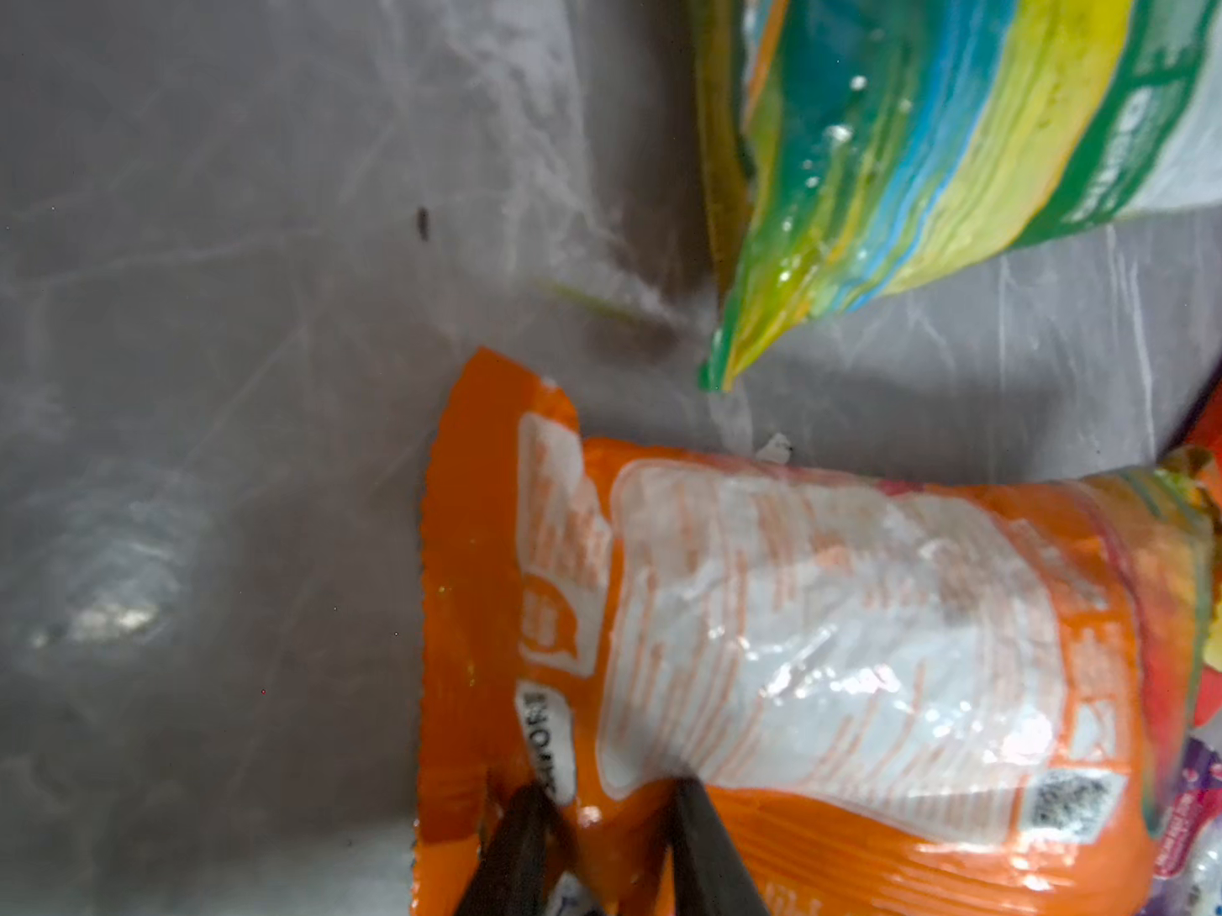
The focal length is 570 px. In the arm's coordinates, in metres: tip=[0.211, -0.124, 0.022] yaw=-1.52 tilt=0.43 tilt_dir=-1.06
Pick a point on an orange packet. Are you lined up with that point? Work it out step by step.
Orange packet: at (913, 663)
Where the gripper would land: (605, 821)
Gap right in the picture ≈ 0.038 m
Gap up in the picture ≈ 0.031 m
Picture right, in the arm's axes = (cos(yaw), sin(yaw)) = (cos(-1.52), sin(-1.52)) = (0.051, -0.999)
Picture up, in the arm's axes = (-sin(yaw), cos(yaw)) = (0.999, 0.051)
Move = gap right × picture right + gap up × picture up = 0.038 × (0.051, -0.999) + 0.031 × (0.999, 0.051) = (0.033, -0.036) m
Target = tip + move = (0.211, -0.124) + (0.033, -0.036) = (0.244, -0.160) m
Distance to move = √(0.033² + (-0.036)²) = 0.049 m
Lined up (within 0.02 m)? 0.049 ≥ 0.02, so no
